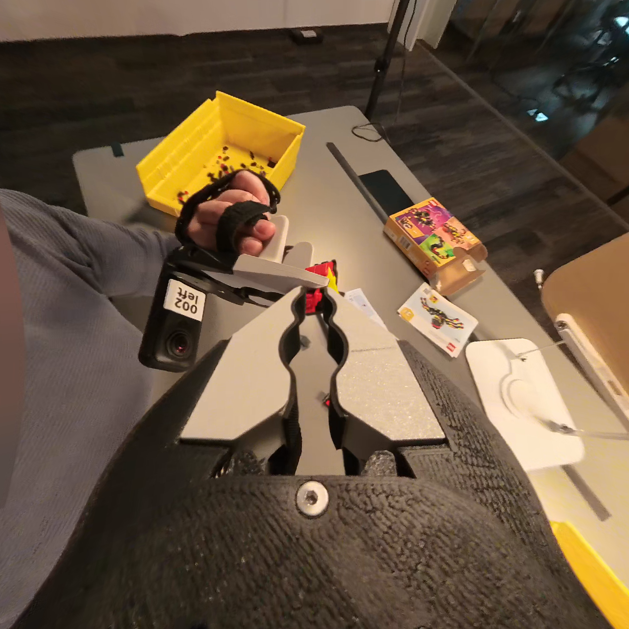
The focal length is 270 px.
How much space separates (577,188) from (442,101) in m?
1.30

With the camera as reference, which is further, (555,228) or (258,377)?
(555,228)

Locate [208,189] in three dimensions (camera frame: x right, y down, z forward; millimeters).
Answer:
(-92, -109, 231)

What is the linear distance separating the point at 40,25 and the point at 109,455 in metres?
2.98

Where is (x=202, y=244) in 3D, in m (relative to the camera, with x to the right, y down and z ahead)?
(-0.097, -0.061, 0.229)

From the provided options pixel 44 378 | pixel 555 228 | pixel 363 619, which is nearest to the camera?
pixel 363 619

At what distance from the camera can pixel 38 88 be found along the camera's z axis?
1662mm

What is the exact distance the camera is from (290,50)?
2.29m

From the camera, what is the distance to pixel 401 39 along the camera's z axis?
2661 millimetres

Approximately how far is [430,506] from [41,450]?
332mm

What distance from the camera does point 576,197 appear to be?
201.7cm

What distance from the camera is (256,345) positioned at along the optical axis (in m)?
0.09

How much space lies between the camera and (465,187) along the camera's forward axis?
6.170 ft

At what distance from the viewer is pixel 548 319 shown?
4.879ft

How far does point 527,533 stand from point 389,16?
410.9 centimetres

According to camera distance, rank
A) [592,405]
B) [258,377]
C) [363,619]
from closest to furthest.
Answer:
[363,619] → [258,377] → [592,405]

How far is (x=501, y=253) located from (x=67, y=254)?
2.01 meters

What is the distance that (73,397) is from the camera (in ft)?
0.90

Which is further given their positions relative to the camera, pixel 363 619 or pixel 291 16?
pixel 291 16

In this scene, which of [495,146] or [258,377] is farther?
[495,146]

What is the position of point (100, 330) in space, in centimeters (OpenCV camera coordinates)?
(-26.1, 1.9, 32.5)

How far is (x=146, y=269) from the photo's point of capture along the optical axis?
1.263ft
